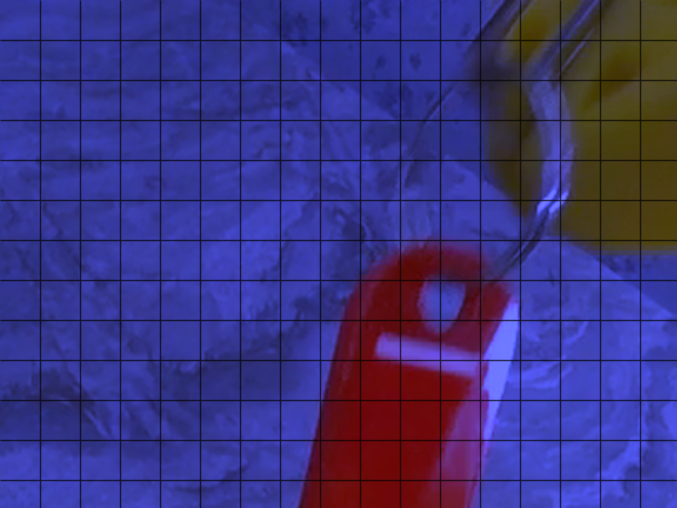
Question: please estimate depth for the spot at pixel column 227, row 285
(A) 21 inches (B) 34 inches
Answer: (A) 21 inches

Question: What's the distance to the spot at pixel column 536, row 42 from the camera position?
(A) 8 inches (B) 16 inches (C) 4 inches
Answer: (C) 4 inches

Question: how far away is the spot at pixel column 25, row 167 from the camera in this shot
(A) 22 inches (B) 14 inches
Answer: (A) 22 inches

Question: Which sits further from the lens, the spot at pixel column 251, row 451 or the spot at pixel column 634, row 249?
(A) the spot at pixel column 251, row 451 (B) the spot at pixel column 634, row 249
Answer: (A) the spot at pixel column 251, row 451

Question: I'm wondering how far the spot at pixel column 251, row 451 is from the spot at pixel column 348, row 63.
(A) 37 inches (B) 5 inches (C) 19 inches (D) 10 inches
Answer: (C) 19 inches

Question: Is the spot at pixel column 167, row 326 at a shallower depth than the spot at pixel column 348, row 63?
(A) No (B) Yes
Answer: (B) Yes

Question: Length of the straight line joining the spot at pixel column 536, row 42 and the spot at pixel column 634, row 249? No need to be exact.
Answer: 1 inch.

